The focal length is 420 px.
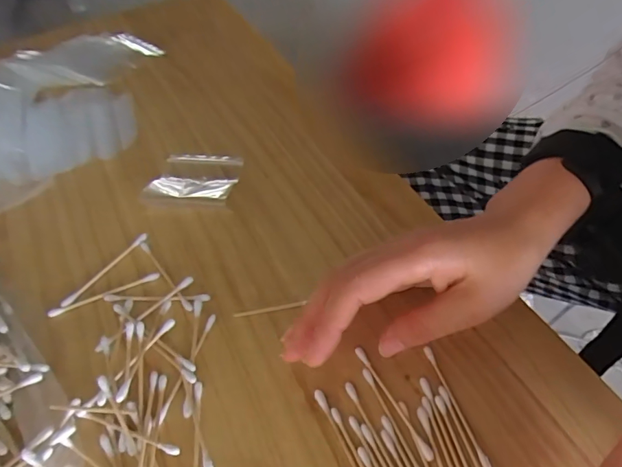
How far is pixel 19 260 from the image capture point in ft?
1.002

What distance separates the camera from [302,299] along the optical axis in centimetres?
28.1

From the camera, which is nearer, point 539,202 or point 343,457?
point 343,457

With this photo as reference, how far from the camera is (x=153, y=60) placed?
0.468 metres

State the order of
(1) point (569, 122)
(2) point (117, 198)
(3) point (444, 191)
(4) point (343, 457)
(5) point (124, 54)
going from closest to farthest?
(4) point (343, 457) → (1) point (569, 122) → (2) point (117, 198) → (3) point (444, 191) → (5) point (124, 54)

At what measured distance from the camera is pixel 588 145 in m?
0.256

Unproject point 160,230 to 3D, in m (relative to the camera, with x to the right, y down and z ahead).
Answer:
(-0.114, -0.002, 0.318)

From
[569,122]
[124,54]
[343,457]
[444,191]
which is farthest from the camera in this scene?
[124,54]

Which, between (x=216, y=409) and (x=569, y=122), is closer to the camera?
(x=216, y=409)

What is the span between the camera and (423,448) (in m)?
0.225

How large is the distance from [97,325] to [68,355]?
2.3 cm

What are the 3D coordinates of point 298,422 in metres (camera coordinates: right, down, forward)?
(-0.007, 0.107, 0.236)

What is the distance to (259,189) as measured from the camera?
0.338 metres

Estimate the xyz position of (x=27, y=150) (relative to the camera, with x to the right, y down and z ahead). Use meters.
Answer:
(-0.243, -0.071, 0.359)

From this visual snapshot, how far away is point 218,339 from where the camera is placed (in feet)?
0.872

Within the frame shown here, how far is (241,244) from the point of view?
0.310 metres

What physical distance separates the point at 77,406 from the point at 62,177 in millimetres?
203

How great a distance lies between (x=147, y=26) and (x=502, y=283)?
477 millimetres

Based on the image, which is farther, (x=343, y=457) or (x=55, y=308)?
(x=55, y=308)

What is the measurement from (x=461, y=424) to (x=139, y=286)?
221mm

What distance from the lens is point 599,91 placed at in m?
0.273

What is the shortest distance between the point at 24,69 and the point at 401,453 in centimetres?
48.8

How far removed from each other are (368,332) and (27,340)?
0.215 metres
